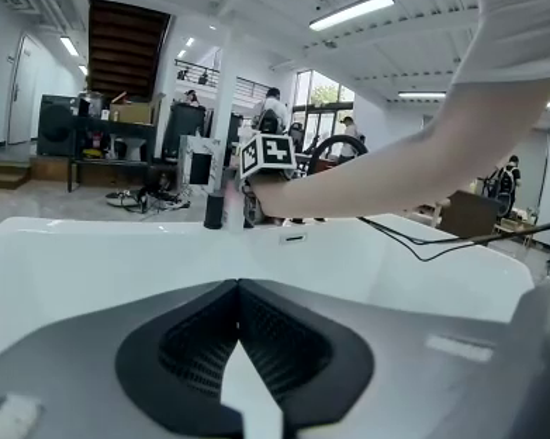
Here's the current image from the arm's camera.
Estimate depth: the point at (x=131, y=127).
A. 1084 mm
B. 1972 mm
B.
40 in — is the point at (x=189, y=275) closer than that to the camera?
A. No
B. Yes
B.
